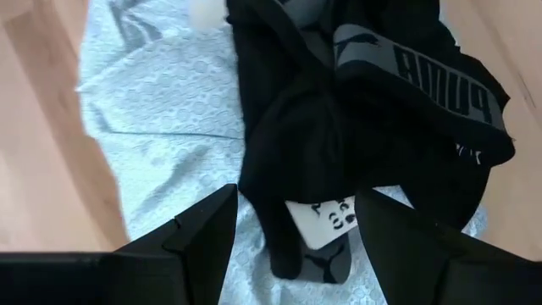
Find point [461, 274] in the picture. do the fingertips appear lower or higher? higher
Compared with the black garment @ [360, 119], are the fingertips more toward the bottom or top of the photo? bottom
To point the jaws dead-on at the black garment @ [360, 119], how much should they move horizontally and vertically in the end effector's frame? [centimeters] right: 3.5 cm and up: 2.4 cm
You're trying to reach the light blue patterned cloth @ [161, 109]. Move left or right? left
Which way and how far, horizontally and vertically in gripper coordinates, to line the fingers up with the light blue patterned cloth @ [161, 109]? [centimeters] left: 7.6 cm and up: 2.5 cm
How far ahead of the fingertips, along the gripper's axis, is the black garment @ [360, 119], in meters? roughly 0.043 m
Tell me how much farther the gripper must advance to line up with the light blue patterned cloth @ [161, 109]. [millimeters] roughly 64 mm
